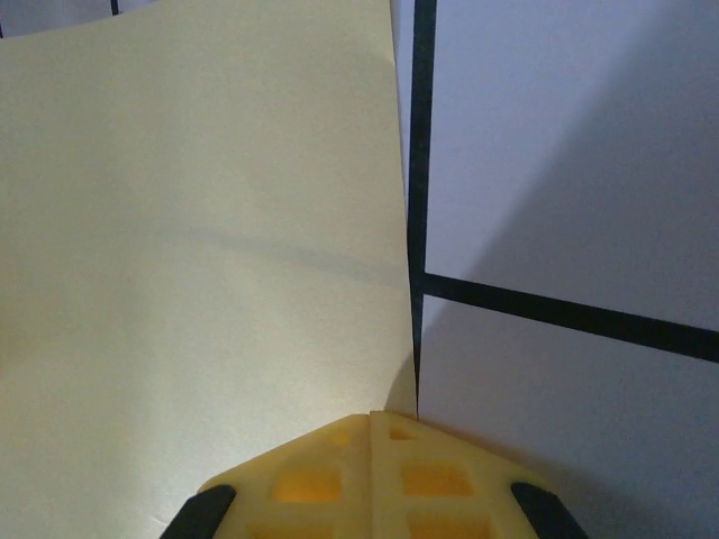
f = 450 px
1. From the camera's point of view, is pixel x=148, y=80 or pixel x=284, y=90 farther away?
pixel x=148, y=80
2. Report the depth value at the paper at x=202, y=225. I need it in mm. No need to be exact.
119 mm
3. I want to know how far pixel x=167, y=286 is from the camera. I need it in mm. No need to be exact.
139 mm
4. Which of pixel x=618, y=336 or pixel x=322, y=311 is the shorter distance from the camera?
pixel x=618, y=336
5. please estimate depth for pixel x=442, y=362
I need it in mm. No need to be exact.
81 mm
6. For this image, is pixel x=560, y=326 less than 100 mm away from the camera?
yes
